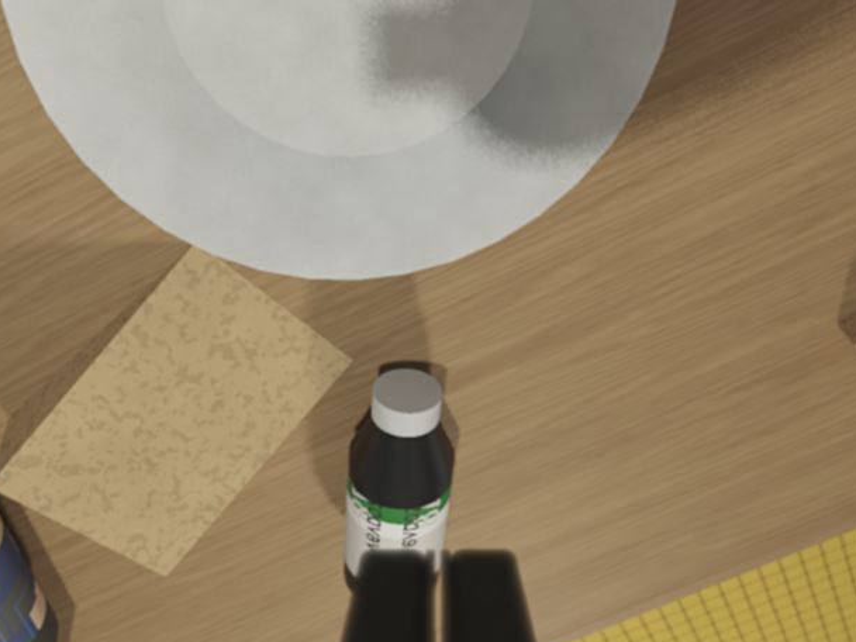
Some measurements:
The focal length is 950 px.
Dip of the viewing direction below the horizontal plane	53 degrees
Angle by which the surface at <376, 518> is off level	32 degrees
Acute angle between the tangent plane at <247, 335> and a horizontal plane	19 degrees
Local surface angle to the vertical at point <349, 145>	90 degrees
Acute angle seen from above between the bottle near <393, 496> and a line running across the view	85 degrees
